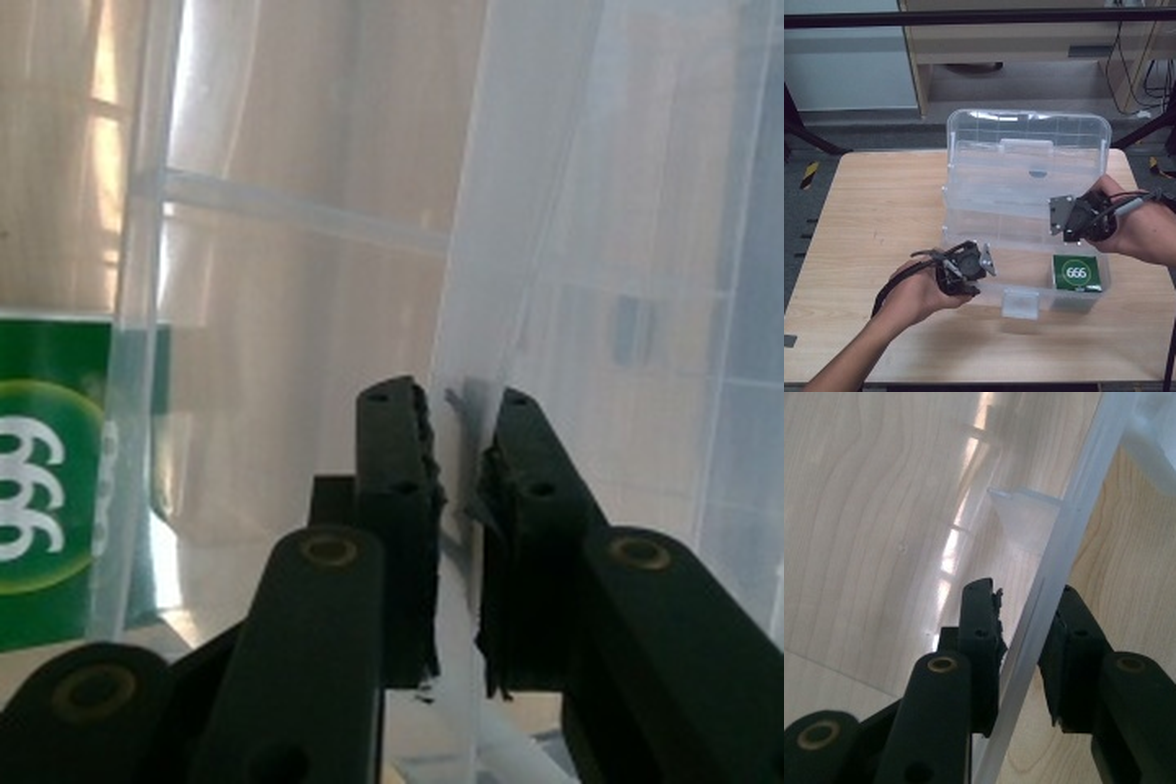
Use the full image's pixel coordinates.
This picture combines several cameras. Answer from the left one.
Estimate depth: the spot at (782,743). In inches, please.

2.0 in, roughly.

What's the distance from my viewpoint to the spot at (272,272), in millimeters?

Somewhere near 284 mm.

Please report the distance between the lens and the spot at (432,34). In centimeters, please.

It's roughly 31.2 cm from the lens.

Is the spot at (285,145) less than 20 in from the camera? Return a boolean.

true

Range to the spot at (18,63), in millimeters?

Maybe 225 mm.

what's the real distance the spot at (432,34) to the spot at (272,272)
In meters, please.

Around 0.131 m, point to point.

